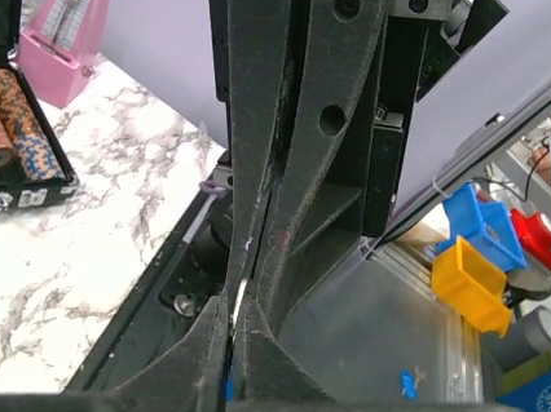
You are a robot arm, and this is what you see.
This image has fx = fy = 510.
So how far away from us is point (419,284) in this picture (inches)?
about 39.2 in

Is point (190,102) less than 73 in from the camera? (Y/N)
Y

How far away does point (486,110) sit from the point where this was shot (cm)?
about 78.9 cm

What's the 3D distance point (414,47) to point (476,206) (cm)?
about 99.1 cm

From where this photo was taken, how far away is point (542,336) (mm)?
about 2577 mm

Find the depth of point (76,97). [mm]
about 741 mm

